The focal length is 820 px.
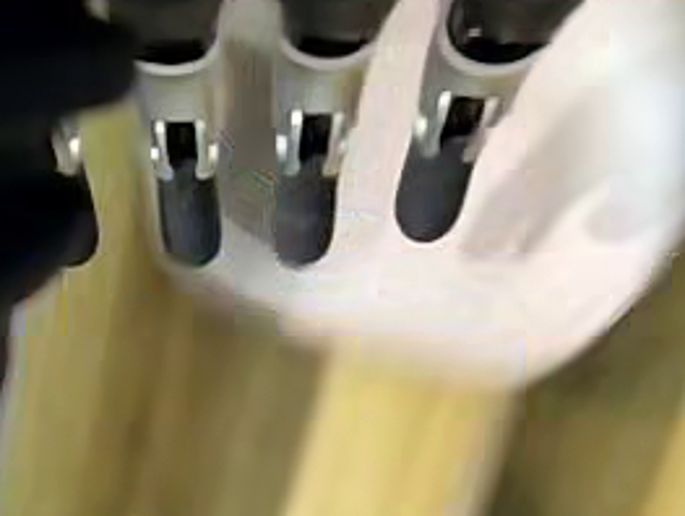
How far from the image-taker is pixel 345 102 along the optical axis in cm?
17.0

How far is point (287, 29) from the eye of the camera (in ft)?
0.479

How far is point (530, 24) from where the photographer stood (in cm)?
11.8

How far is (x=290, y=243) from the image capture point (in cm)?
18.7

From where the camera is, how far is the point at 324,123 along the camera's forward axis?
171 mm

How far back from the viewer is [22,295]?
2.30 inches

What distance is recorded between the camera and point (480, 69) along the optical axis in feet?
0.456
